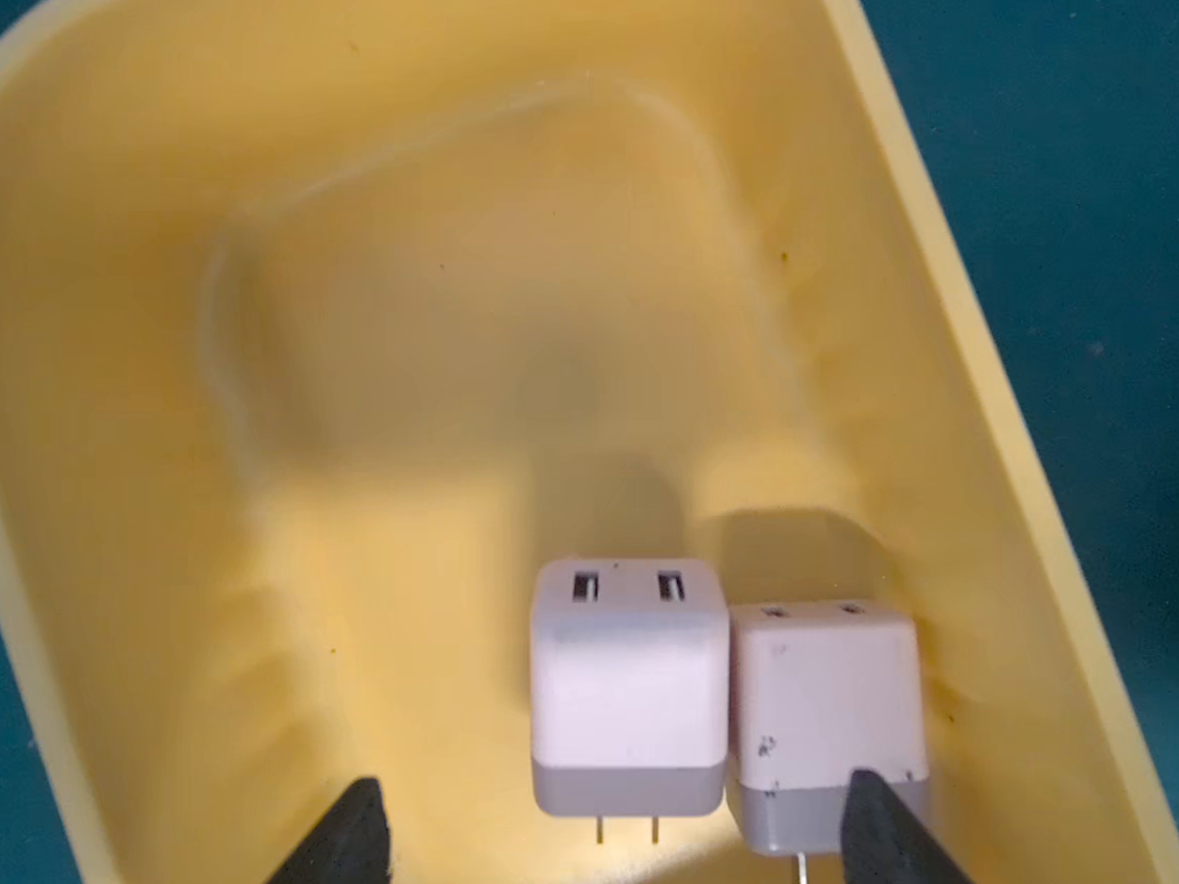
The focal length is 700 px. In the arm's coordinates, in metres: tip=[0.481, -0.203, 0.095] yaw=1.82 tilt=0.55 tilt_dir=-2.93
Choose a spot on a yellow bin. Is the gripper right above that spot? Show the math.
Yellow bin: at (83, 317)
Spot straight below the gripper: (612, 659)
Offset right in the image ≈ -0.104 m
Offset up in the image ≈ 0.063 m
Image right, in the arm's axes = (cos(yaw), sin(yaw)) = (cos(1.82), sin(1.82)) = (-0.247, 0.969)
Image up, in the arm's axes = (-sin(yaw), cos(yaw)) = (-0.969, -0.247)
Move = offset right * image right + offset up * image up = -0.104 * (-0.247, 0.969) + 0.063 * (-0.969, -0.247) = (-0.035, -0.116) m
Target = tip + move = (0.481, -0.203) + (-0.035, -0.116) = (0.446, -0.319) m
Length of the move = sqrt((-0.035)^2 + (-0.116)^2) = 0.121 m
Lined up (within 0.02 m)? 0.121 >= 0.02, so no
